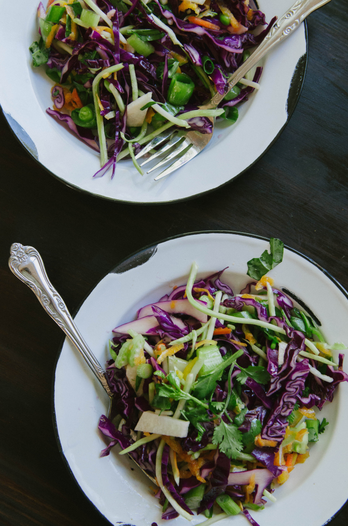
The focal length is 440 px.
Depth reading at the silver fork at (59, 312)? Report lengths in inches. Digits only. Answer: 12.3
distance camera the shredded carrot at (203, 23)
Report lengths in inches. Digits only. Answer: 12.5
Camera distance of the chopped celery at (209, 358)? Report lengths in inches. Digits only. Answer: 11.8
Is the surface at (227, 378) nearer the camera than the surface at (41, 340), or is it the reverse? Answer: surface at (227, 378)
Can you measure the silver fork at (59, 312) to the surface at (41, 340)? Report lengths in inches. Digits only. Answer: 2.5
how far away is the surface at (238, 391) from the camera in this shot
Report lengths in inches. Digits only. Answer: 12.1
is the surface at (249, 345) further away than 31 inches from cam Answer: No.
